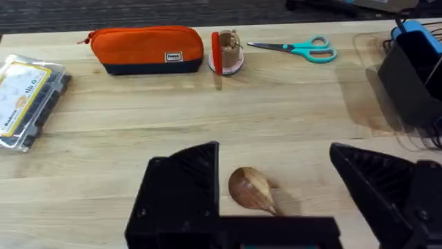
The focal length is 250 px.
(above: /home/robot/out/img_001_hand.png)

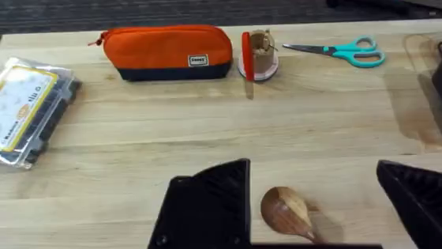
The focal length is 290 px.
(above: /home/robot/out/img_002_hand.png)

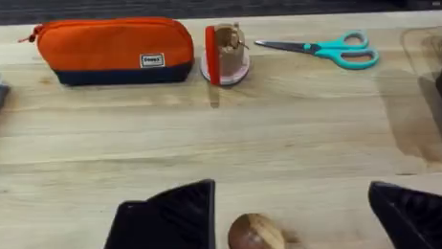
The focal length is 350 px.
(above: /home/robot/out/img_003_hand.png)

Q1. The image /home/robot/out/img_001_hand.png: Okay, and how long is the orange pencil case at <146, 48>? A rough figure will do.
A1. Roughly 0.23 m.

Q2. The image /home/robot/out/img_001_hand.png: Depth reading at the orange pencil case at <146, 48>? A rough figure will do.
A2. The depth is 0.52 m.

